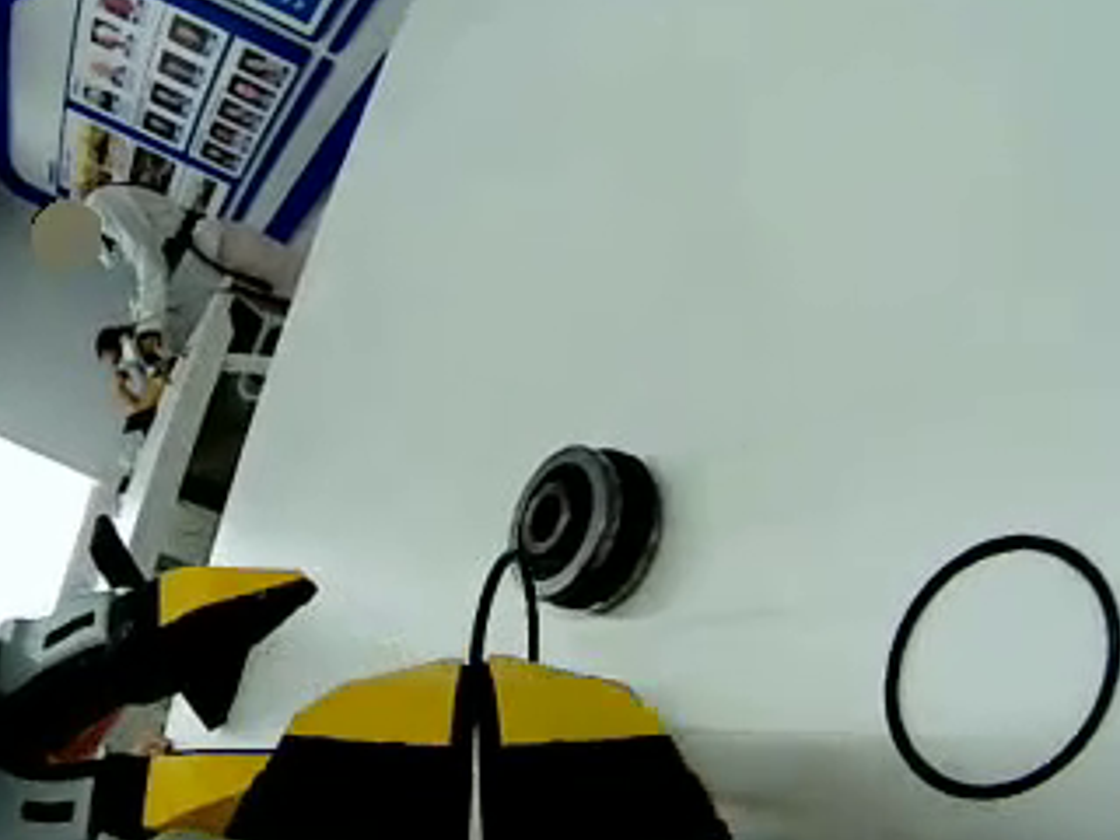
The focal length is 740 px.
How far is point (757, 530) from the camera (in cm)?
14.9
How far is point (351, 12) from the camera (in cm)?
257.0
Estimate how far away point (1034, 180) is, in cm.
11.5
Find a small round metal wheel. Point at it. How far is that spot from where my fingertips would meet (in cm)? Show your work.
Where the fingertips would meet: pixel (498, 654), depth: about 12.5 cm
Small round metal wheel: pixel (589, 512), depth: about 17.4 cm
Ahead = object depth - fingertip depth = 17.4 - 12.5 = 4.9 cm
Right of the fingertips: about 2.3 cm
Down from the fingertips: about -1.4 cm
Distance = sqrt(ahead^2 + right^2 + down^2) = sqrt(4.9^2 + 2.3^2 + (-1.4)^2) = 5.6 cm
